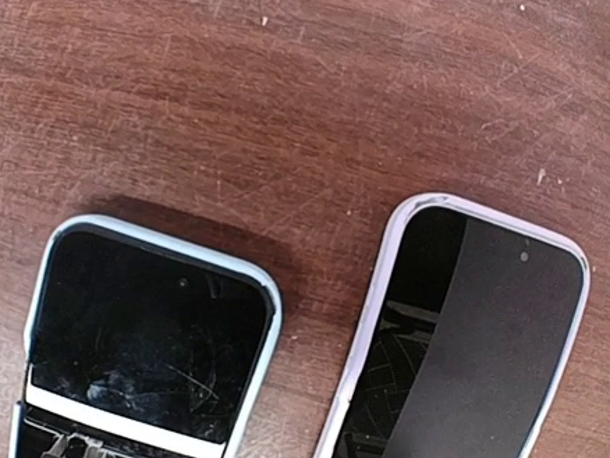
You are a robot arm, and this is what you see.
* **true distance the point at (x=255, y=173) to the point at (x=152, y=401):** 7.8 cm
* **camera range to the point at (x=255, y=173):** 14.5 cm
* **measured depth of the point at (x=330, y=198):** 14.7 cm
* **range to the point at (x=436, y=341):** 13.9 cm
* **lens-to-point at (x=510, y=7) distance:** 15.0 cm
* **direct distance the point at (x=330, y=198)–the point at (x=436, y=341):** 5.5 cm
